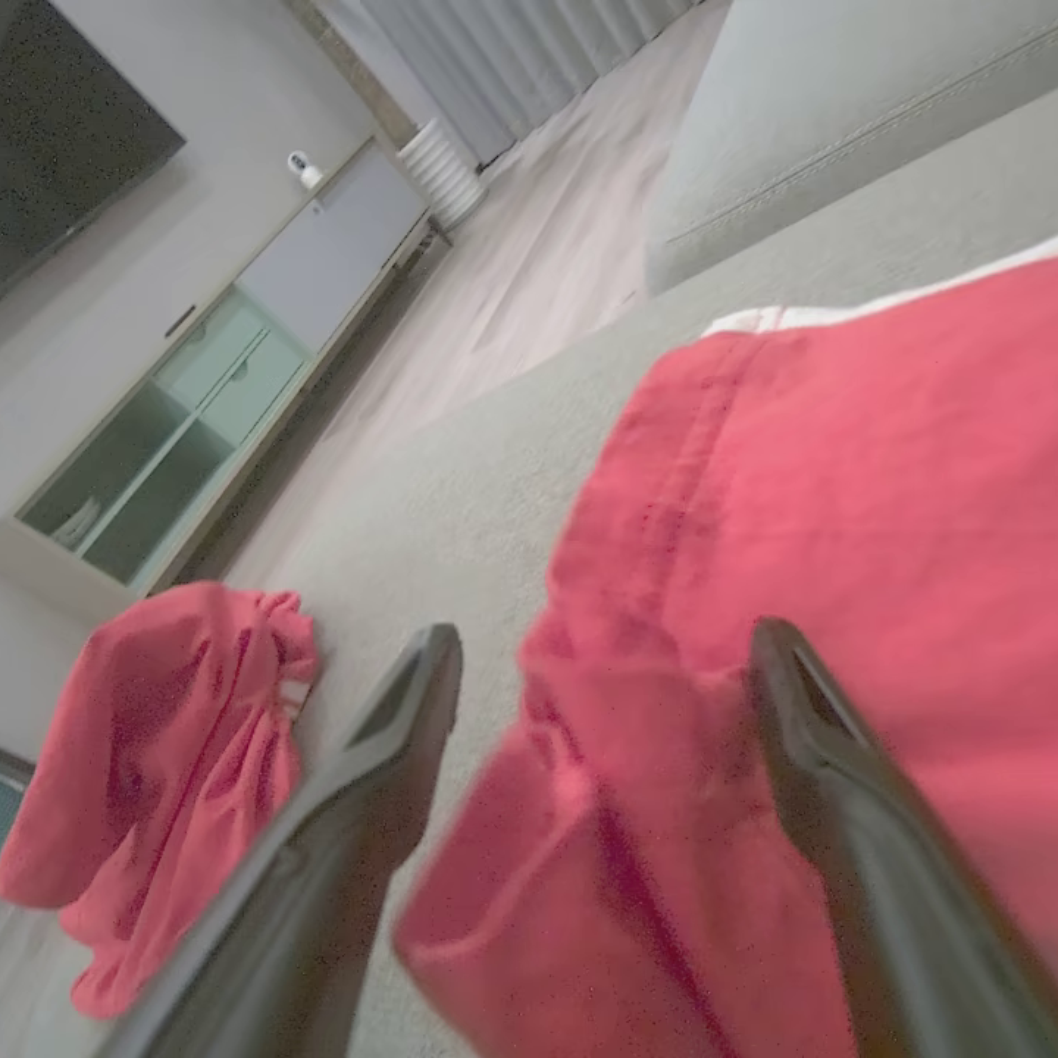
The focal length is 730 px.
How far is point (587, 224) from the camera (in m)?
1.937
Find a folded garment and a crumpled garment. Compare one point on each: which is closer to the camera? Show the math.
Folded garment: at (1051, 513), depth ≈ 9.5 cm
Crumpled garment: at (156, 736), depth ≈ 26.7 cm
Depths: 9.5 < 26.7
Answer: folded garment
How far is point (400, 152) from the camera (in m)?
3.039
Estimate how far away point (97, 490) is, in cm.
190.1
